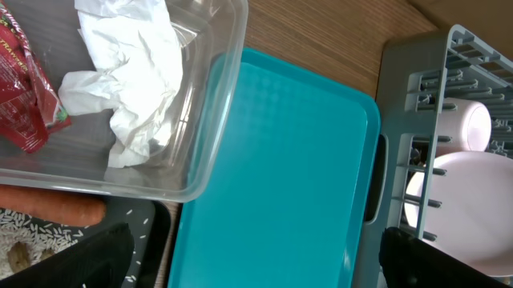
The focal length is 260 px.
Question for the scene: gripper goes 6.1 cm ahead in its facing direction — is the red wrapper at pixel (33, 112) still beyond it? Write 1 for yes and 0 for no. 1
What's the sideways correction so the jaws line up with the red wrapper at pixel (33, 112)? Best guess: 18.6 cm left.
